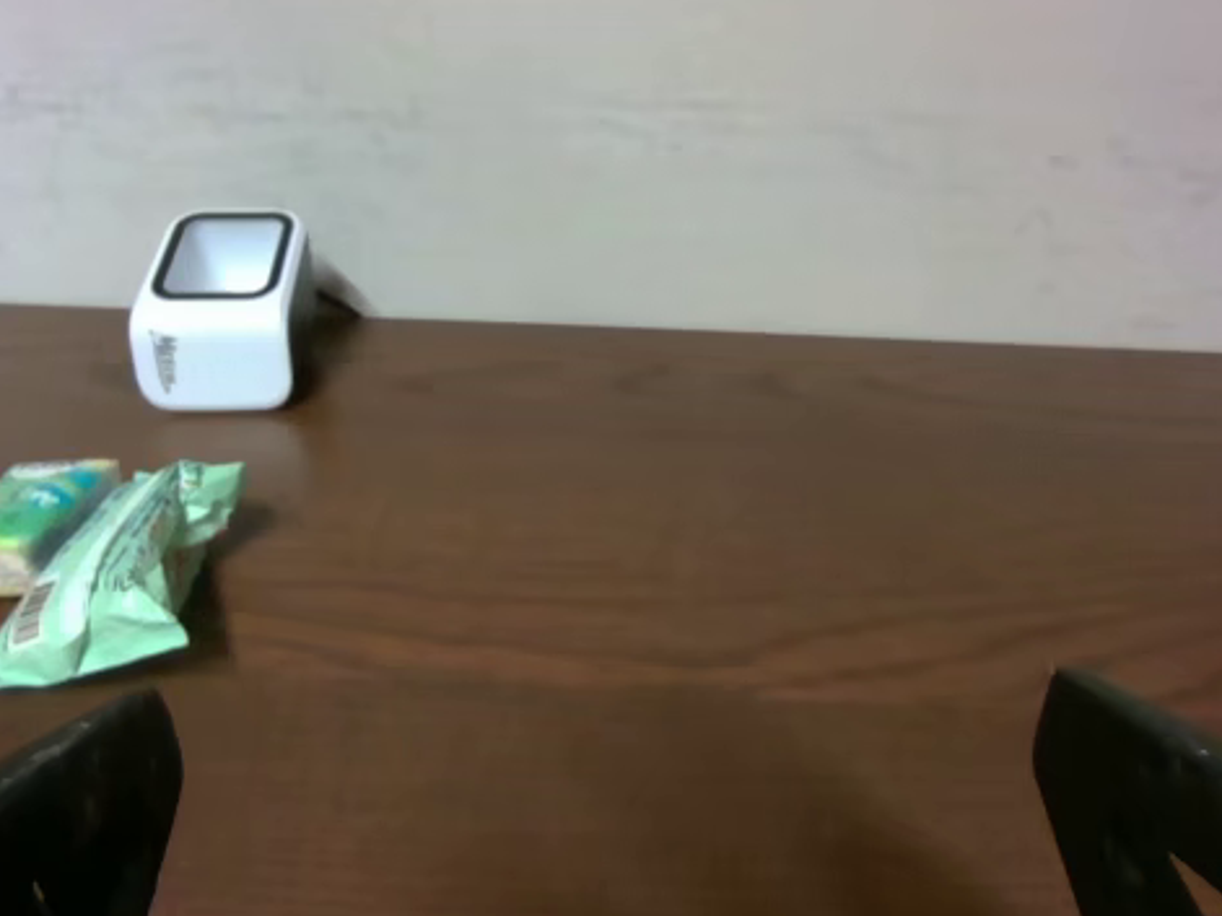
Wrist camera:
Query: how long the teal packet @ (x=94, y=616) in real life
A: 19.7 cm
B: 10.4 cm
C: 37.2 cm
Result: B
